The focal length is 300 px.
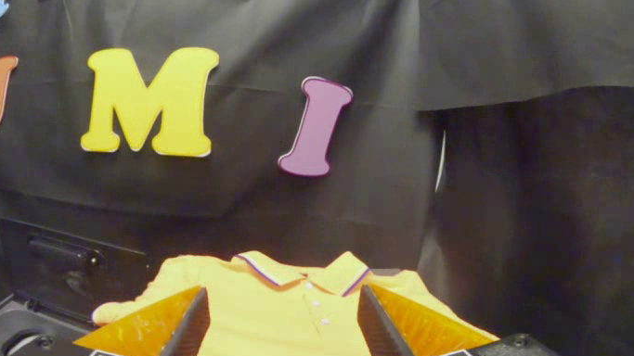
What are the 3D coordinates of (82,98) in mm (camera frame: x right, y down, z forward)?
(-626, -246, 591)

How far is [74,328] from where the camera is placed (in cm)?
35.2

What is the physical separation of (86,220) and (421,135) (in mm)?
975

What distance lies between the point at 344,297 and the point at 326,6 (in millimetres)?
861

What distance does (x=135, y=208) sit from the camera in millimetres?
682

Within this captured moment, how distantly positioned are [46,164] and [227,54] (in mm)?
641

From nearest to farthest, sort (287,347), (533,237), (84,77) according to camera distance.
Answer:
(287,347) < (533,237) < (84,77)

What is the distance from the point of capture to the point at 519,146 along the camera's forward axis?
52.1 cm

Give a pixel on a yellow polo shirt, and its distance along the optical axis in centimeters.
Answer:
[279, 355], 21.4 centimeters

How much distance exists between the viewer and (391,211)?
80.1 cm

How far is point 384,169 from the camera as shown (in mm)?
795

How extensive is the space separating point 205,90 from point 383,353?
29.42 inches

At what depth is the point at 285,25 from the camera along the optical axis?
2.360 ft

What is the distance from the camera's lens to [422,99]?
777mm

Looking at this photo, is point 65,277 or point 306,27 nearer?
point 65,277

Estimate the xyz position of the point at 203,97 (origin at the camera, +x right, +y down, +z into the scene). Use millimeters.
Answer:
(-283, -234, 692)

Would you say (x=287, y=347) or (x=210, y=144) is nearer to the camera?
(x=287, y=347)

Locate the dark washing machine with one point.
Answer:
(10, 336)

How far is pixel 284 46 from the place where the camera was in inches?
28.94
